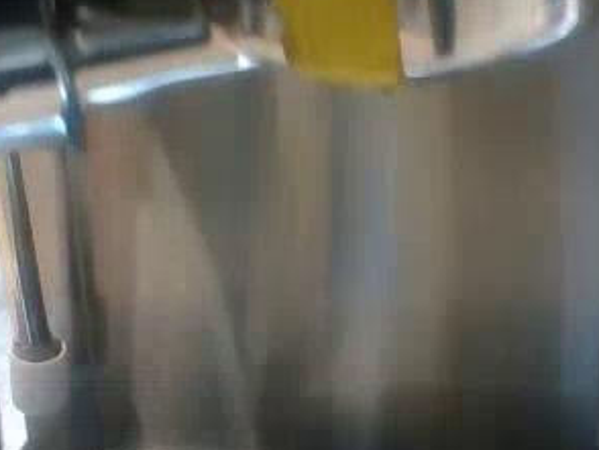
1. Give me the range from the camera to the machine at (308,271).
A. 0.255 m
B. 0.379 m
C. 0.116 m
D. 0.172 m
A
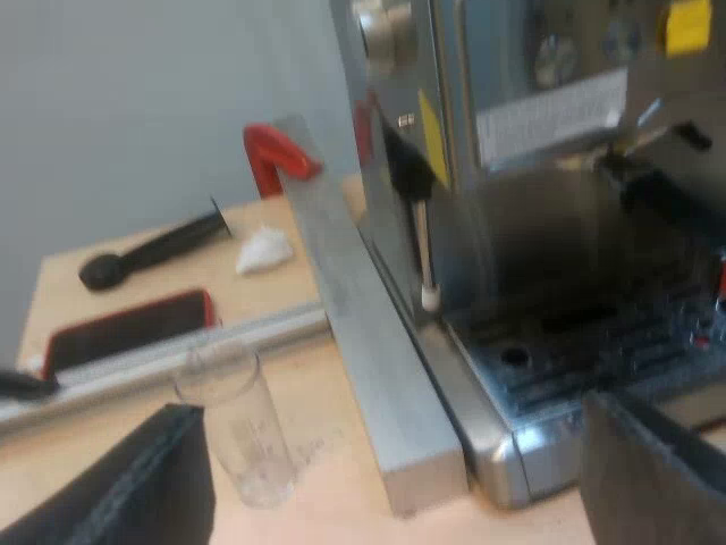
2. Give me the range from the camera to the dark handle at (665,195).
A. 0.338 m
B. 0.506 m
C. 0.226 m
A
